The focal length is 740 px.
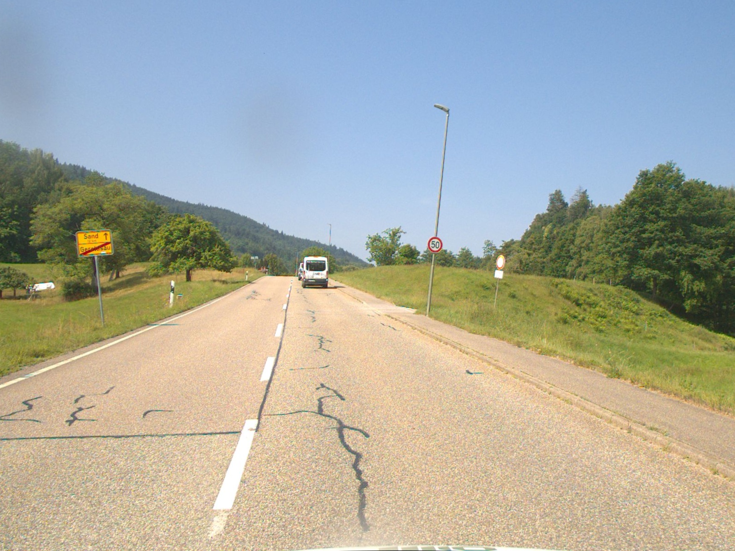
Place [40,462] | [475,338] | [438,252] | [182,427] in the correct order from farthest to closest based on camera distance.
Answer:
[438,252], [475,338], [182,427], [40,462]

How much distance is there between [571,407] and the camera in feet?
28.4

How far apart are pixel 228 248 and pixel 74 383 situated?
2332 inches

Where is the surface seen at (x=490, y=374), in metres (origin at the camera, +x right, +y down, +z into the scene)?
(1.91, 1.47, 11.44)

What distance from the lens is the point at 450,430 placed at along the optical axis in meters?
7.32

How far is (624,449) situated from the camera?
6578 mm

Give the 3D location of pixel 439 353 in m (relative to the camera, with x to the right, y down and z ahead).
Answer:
(1.43, 1.48, 14.72)

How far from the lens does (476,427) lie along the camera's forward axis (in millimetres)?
7523

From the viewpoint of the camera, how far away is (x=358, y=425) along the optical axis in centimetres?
763

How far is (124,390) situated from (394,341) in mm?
8068

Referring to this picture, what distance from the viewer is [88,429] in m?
7.54

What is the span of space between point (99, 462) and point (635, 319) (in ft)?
227

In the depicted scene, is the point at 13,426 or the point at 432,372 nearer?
the point at 13,426

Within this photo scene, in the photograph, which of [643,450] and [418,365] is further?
[418,365]

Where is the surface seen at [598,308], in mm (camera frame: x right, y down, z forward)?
(21241, 2933, 67290)

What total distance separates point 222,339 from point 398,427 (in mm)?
10492

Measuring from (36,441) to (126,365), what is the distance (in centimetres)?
559

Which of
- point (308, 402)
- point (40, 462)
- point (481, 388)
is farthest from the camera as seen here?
point (481, 388)

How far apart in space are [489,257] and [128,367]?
22088 millimetres

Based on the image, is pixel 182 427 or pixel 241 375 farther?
pixel 241 375

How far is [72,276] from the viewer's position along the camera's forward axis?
254ft

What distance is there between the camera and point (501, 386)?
33.8ft

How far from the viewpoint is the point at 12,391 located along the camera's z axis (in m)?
9.88
